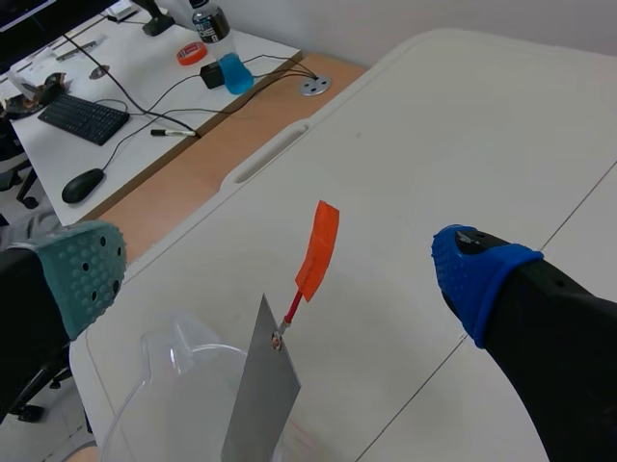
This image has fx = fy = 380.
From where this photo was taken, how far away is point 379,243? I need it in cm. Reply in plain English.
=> Approximately 31.6 cm.
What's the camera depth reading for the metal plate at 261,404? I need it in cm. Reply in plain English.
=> It's 16.5 cm away.
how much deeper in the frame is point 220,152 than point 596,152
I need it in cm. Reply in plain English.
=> Around 49.8 cm deeper.
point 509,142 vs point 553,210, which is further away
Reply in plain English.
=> The more distant is point 509,142.
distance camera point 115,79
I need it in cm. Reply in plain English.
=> Looks like 116.0 cm.
